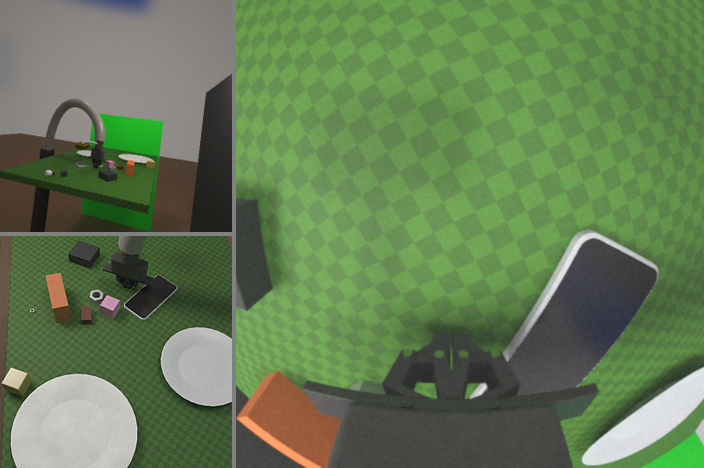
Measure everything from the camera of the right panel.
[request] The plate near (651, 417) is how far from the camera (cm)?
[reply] The camera is 19.3 cm from the plate near (651, 417).
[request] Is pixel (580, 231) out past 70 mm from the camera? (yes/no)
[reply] yes
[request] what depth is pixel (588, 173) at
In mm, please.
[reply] That's 108 mm.
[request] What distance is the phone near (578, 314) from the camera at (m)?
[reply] That's 0.122 m.
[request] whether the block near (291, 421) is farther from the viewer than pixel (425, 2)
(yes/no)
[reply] yes
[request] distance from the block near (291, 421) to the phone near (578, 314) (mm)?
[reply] Roughly 232 mm in a straight line.
